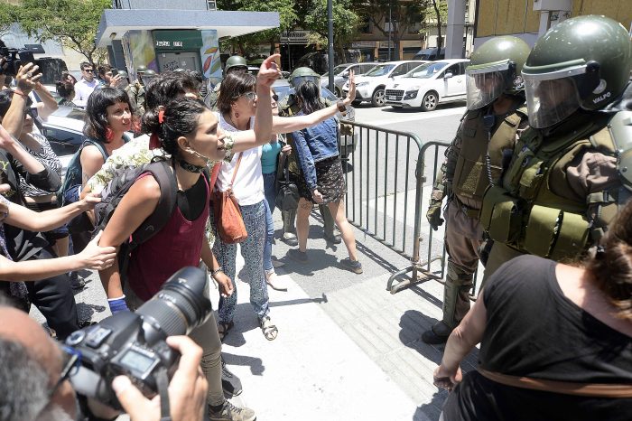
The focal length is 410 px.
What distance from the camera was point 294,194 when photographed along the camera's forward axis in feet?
12.4

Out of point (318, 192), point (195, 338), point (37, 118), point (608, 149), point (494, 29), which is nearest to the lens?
point (608, 149)

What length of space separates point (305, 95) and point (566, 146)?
8.06 ft

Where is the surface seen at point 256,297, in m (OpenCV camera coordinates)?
(-0.44, 0.64, 2.99)

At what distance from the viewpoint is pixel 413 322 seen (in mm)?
3086

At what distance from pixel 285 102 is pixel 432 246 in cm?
213

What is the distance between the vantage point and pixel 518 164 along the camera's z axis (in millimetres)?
1895

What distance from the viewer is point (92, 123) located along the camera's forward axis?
2.71m

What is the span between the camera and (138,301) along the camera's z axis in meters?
2.04

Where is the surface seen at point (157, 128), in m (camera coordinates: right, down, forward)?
(-0.75, -0.39, 1.92)

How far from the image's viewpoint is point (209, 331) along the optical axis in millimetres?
1924

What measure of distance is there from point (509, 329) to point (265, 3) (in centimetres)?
2621

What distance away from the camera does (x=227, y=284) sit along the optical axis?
7.63 ft

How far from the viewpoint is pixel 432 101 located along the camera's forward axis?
14.1 m

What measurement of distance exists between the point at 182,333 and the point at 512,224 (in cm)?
152

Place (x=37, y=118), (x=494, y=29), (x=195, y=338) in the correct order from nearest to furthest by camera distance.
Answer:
(x=195, y=338)
(x=37, y=118)
(x=494, y=29)

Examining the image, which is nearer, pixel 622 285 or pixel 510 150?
pixel 622 285

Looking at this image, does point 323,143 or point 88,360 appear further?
point 323,143

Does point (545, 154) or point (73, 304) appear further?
point (73, 304)

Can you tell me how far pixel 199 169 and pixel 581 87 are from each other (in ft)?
5.58

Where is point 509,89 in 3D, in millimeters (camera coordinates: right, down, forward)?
(1108, -689, 2320)

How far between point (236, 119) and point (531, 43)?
24.2m

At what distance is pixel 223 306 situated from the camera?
299 cm
